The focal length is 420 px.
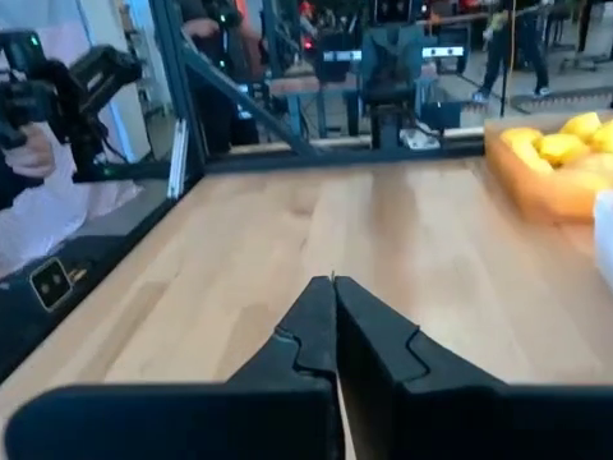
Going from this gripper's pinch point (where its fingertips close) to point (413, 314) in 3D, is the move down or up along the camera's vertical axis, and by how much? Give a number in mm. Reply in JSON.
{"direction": "down", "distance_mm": 53}

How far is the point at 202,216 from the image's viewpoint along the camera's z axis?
23.30 inches

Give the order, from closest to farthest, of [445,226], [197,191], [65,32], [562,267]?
[562,267] → [445,226] → [197,191] → [65,32]

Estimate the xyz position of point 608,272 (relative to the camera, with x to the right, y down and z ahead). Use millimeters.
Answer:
(271, 38, 383)

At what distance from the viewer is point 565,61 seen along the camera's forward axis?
435.1cm

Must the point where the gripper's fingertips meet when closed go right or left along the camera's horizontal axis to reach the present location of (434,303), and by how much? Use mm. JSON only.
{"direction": "right", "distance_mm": 105}

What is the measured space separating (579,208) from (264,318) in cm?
36.9

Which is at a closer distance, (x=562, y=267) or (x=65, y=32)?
(x=562, y=267)

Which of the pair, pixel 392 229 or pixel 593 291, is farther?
pixel 392 229

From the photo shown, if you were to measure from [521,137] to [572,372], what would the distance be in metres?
0.40

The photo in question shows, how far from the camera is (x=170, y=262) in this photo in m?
0.48

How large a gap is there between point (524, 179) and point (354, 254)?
0.23m

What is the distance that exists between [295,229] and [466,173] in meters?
0.29

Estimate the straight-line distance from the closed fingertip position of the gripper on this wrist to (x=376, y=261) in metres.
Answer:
0.33

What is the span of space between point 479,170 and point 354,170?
0.19 m

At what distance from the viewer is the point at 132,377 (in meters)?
0.32

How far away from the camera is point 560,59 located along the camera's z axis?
4.38 metres

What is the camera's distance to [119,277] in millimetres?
454

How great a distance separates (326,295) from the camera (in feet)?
0.30

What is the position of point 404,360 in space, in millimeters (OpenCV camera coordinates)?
(15, 20, 65)

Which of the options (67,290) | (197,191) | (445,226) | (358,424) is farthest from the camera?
(197,191)

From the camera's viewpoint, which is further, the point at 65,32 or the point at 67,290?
the point at 65,32

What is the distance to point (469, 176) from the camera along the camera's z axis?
0.62 metres

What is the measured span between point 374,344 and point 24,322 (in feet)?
1.44

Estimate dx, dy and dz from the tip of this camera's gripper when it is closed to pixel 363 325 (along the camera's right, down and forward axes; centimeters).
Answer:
(0.5, -0.1, -3.1)

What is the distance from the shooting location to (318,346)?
0.07 m

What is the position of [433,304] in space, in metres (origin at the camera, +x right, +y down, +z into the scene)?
(0.109, 0.065, 0.365)
